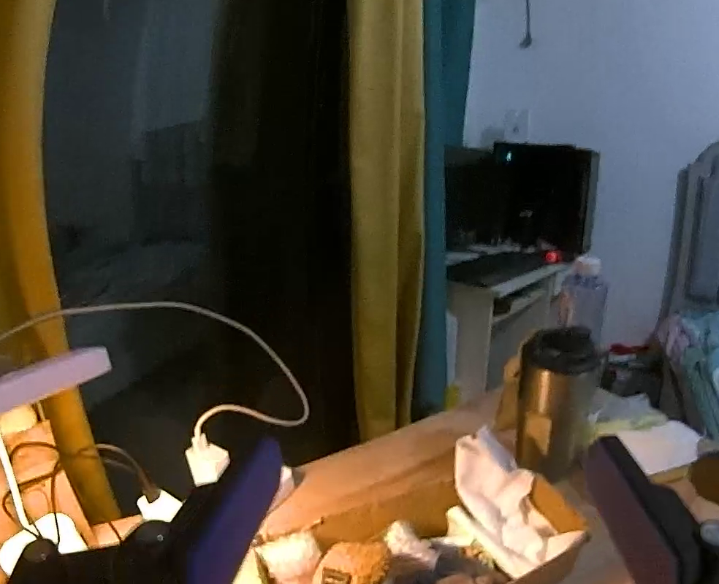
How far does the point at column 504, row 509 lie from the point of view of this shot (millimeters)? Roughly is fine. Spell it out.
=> three hundred seventy-two millimetres
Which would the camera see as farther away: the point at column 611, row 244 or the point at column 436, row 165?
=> the point at column 611, row 244
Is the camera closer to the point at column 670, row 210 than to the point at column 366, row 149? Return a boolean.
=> false
